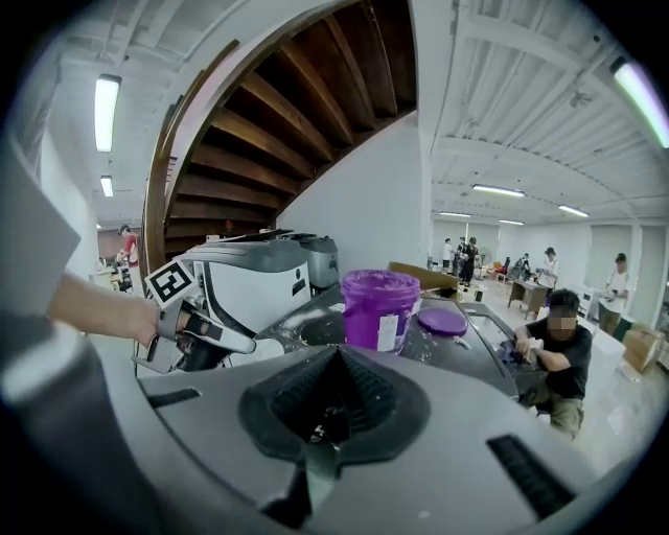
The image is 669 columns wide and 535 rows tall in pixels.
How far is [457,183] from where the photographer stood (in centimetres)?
288.0

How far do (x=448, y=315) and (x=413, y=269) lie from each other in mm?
687

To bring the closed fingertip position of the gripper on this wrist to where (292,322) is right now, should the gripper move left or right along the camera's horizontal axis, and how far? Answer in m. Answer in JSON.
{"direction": "left", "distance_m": 0.132}

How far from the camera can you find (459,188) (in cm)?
300.2

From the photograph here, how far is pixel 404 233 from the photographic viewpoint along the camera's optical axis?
150.9 centimetres

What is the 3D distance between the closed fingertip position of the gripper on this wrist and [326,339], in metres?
0.295

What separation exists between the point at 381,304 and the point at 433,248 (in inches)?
243.88

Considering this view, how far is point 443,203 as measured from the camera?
14.183 feet

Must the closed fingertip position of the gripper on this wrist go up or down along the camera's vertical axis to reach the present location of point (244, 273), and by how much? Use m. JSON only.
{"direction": "up", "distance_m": 0.035}

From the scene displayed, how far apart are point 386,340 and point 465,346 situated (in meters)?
0.239

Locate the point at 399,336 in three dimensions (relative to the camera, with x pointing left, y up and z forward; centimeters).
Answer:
(-12.4, -14.0, 29.5)

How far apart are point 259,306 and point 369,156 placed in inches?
66.40

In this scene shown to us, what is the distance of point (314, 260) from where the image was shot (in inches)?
49.95

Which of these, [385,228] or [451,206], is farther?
[451,206]

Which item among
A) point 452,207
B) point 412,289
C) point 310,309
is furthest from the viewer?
point 452,207

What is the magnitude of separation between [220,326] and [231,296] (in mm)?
434

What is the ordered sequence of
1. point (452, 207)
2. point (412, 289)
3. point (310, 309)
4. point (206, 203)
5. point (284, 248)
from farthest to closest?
point (452, 207) > point (206, 203) > point (284, 248) > point (310, 309) > point (412, 289)

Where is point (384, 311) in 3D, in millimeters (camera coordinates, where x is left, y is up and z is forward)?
(-81, -78, 271)

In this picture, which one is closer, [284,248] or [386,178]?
[284,248]

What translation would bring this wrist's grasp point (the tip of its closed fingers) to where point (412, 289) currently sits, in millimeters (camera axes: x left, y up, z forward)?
(-142, 13, 166)

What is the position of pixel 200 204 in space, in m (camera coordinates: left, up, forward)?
(1.258, 0.582, 1.097)

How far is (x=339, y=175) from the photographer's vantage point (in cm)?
156.3

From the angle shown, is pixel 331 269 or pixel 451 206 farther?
pixel 451 206

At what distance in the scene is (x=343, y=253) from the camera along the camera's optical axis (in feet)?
5.721

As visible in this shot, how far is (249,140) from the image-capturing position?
0.819 meters

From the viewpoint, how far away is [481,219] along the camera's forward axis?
4337 millimetres

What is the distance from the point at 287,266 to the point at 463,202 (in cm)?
547.1
